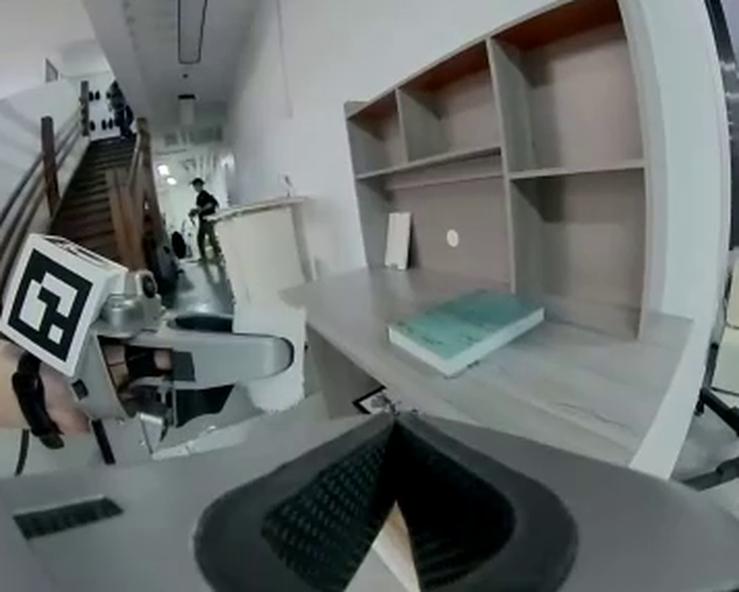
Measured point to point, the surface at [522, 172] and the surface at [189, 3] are 246.4 centimetres apart.
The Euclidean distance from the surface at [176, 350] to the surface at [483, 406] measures 33.2 centimetres.
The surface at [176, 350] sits 18.3 centimetres from the camera.
